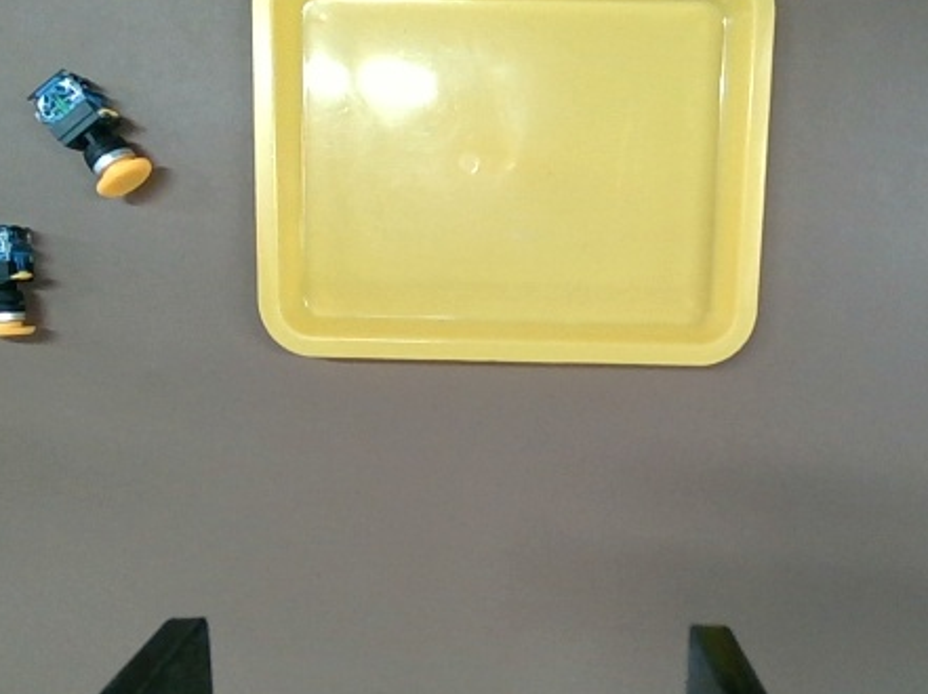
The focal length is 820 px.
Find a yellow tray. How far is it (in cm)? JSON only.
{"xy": [510, 154], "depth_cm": 55.9}
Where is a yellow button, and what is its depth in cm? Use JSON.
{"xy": [91, 129], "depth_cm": 53.7}
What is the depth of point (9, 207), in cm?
56.9
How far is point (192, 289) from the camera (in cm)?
57.5
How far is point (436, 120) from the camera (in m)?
0.56
